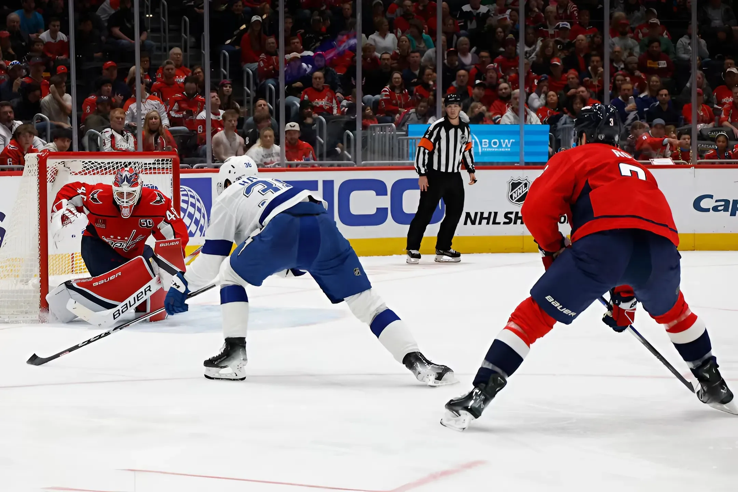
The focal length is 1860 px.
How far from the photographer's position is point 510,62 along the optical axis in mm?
19234

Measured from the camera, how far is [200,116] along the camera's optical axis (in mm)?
16562

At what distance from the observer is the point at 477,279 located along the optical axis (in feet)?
46.4

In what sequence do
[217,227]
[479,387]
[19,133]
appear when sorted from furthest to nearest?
[19,133] > [217,227] > [479,387]

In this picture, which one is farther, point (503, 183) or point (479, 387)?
point (503, 183)

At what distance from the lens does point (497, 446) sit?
17.7 feet

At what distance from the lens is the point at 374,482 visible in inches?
186

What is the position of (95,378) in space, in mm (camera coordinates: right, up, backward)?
(-1092, -530, -7414)

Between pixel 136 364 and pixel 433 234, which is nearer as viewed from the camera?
pixel 136 364

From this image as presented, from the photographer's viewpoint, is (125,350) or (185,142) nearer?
(125,350)

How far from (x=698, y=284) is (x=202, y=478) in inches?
357

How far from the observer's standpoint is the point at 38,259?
10.8 metres

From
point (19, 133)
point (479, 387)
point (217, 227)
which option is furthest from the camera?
point (19, 133)

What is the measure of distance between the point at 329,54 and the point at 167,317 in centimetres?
763

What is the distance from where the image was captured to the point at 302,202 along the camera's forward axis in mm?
7207

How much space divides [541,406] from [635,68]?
14053 mm

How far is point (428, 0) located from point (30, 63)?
4.53 m

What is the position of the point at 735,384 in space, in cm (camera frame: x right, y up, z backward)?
(140, -53, -711)

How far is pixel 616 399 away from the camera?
6605 millimetres

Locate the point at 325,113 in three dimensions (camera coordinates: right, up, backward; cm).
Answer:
(-41, 124, -1748)

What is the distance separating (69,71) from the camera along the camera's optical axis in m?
16.1

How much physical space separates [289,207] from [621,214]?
1928mm

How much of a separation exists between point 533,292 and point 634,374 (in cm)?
193
